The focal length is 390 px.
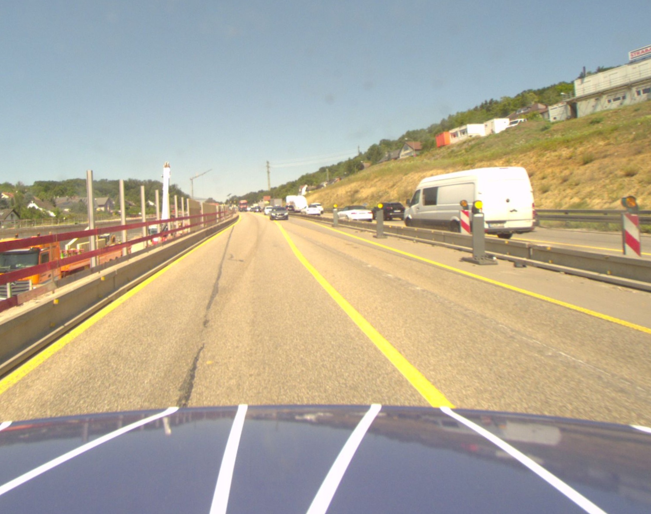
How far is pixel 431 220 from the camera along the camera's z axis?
17.8 m

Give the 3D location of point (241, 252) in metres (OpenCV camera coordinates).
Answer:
(-3.01, -0.13, 13.51)

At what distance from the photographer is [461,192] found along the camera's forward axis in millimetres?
15454

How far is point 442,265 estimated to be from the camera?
10.6m

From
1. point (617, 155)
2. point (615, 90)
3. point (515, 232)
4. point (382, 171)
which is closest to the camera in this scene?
point (515, 232)

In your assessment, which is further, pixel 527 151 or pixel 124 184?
pixel 527 151

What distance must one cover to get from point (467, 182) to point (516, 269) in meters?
6.08

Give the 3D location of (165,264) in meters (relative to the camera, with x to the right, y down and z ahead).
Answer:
(-4.35, 0.24, 10.06)

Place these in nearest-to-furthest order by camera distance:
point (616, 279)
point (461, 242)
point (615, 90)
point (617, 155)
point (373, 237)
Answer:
point (616, 279) → point (461, 242) → point (373, 237) → point (617, 155) → point (615, 90)

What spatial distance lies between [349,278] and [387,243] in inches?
285

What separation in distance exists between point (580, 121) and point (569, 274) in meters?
55.3

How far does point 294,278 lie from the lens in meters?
8.88

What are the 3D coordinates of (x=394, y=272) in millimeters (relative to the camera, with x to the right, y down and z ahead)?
(1439, 312, 9734)

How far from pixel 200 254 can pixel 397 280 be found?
24.6 feet

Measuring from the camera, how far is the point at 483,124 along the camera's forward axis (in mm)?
79296

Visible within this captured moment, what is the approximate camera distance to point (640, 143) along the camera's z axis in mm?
28094

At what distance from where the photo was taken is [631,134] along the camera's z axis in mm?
30185

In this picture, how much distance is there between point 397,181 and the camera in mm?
63076

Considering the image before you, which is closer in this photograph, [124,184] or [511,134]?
[124,184]

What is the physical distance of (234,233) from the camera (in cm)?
2274

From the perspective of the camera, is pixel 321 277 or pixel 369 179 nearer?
pixel 321 277

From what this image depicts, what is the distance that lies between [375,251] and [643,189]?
18.0 m

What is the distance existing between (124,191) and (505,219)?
61.6 feet
